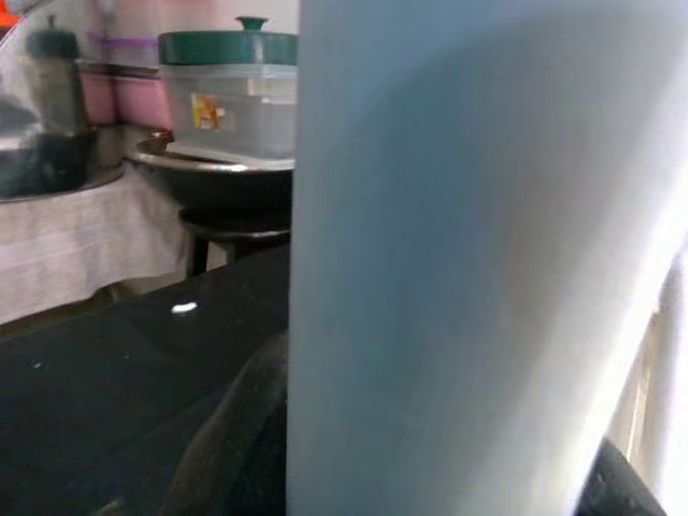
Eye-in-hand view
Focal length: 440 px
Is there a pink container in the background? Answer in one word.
Yes
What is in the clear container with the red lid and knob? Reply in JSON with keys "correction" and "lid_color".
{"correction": "The clear container's lid with a knob is green, not red.", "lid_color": "green"}
What's the distance from my viewpoint to the surface at x=484, y=209? In millimeters, please.
52 mm
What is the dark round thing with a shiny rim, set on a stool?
It looks like a wide metal pan or wok.
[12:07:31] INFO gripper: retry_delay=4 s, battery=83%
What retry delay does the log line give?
4 s
